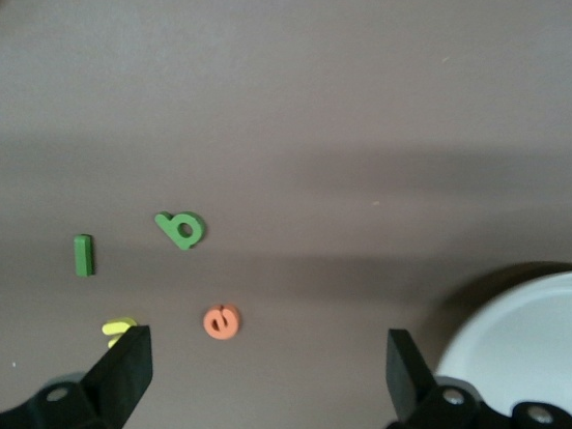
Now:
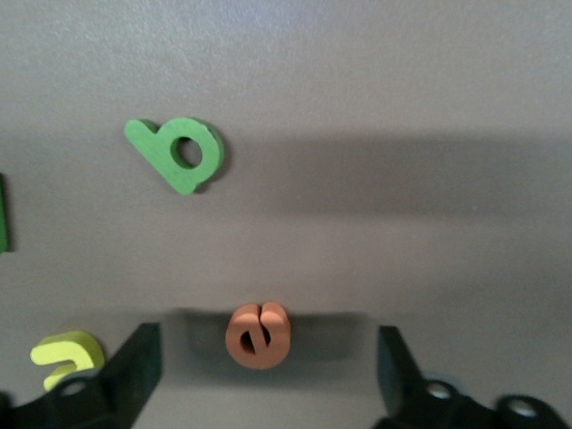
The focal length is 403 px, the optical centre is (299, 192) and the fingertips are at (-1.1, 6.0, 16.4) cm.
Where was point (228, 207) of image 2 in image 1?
[206, 255]
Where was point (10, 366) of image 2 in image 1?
[90, 334]
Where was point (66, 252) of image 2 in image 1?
[122, 276]
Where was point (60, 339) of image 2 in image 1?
[118, 321]
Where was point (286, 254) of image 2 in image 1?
[236, 278]
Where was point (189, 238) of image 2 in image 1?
[186, 270]
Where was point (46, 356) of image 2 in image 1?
[109, 330]
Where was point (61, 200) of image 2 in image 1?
[121, 249]
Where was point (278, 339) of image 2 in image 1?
[231, 323]
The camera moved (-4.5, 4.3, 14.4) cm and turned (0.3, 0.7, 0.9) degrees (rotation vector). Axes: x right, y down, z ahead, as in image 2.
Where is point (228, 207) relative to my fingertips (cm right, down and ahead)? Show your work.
Same point in image 1: (206, 255)
Lens distortion: small
With the camera's turn undone = (206, 255) rotated by (-0.3, -0.7, -0.9) degrees = (202, 259)
Shift in y = 259 - 207 = 52 px
Pixels from centre = 259 - 192 = 67 px
Depth = (focal length * move down - pixels from centre * move ahead) / shift = (403 * 4.3 - 67 * 14.4) / 52 = (1732.9 - 964.8) / 52 = 768.1 / 52 = 14.8 cm
Right of the camera = (x - centre x) * depth / focal length = (228 - 299) * 14.8 / 403 = -2.6 cm
Down from the camera = (y - centre y) * depth / focal length = (207 - 192) * 14.8 / 403 = 0.6 cm
From the fingertips = (right, down, depth) - fingertips = (-2.6, 0.6, 14.8) - (-1.1, 6.0, 16.4) = (-1.5, -5.4, -1.6) cm
Between the fingers? no
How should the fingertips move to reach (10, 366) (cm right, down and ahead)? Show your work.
Same point in image 1: (90, 334)
Lens distortion: small
With the camera's turn undone = (90, 334) rotated by (-0.3, -0.7, -0.9) degrees = (86, 341)
Shift in x = 86 - 10 = 76 px
Pixels from centre = 86 - 299 = -213 px
Depth = (focal length * move right - pixels from centre * move ahead) / shift = (403 * (-4.5) - (-213) * 14.4) / 76 = (-1813.5 - (-3067.2)) / 76 = 1253.7 / 76 = 16.5 cm
Right of the camera ~ -11.9 cm
Down from the camera ~ 7.3 cm
From the fingertips = (right, down, depth) - fingertips = (-11.9, 7.3, 16.5) - (-1.1, 6.0, 16.4) = (-10.8, 1.3, 0.1) cm
Between the fingers? no
